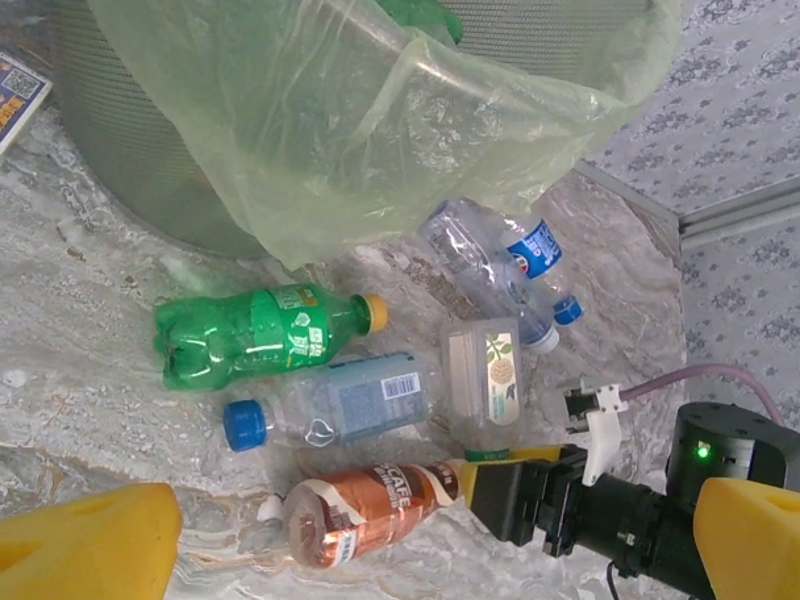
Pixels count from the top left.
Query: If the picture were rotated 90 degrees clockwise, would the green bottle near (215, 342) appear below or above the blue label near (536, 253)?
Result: above
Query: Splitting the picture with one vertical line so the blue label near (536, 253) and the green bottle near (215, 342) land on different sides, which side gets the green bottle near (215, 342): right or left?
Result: left
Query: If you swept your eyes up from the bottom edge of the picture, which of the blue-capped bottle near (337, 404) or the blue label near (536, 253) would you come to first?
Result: the blue-capped bottle
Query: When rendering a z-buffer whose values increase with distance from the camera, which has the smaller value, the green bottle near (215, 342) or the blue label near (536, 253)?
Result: the green bottle
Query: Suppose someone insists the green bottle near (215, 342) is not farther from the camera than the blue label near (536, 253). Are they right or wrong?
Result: right
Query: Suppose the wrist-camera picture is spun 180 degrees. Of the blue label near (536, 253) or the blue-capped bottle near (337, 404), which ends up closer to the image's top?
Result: the blue-capped bottle
